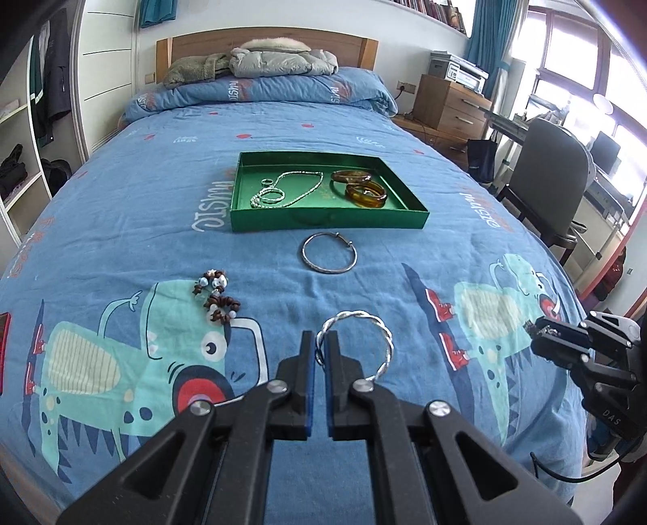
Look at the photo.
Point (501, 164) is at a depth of 1.50m.
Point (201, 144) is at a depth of 0.55m.
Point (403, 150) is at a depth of 0.71m.
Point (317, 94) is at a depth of 1.09m.
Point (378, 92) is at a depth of 1.14m.
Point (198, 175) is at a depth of 0.42m.
